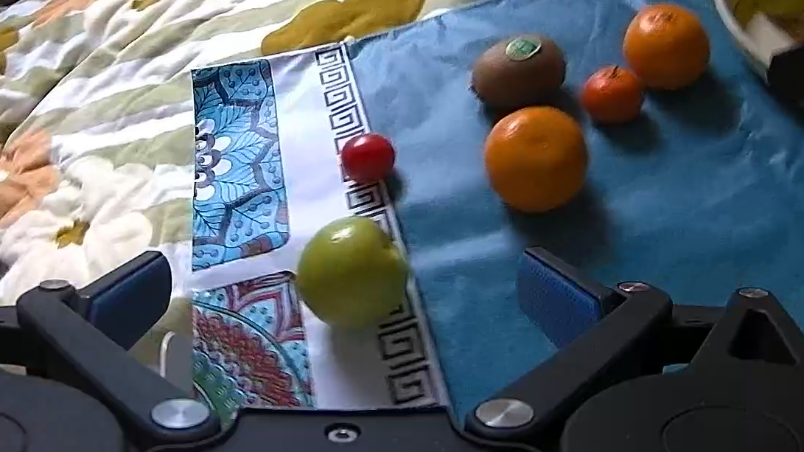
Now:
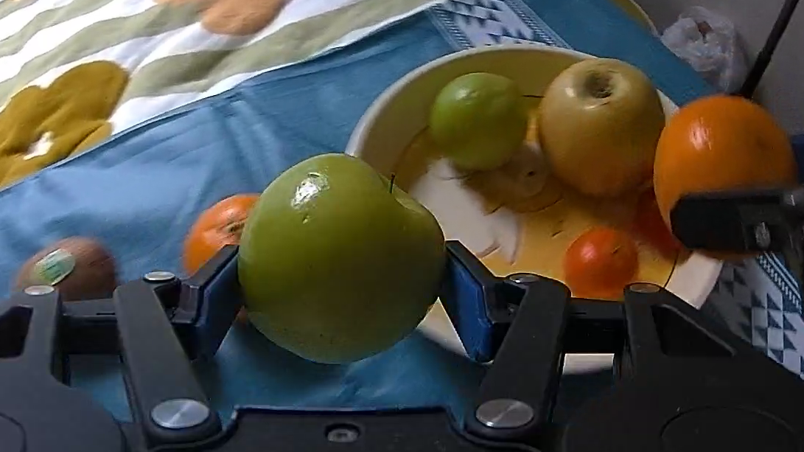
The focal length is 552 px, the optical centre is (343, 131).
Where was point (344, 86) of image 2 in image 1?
out of view
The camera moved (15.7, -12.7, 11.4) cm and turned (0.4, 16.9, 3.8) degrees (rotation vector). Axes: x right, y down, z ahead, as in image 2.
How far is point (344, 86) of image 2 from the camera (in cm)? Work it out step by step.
In image 1: out of view, so can't triangulate
Estimated depth: about 37.0 cm
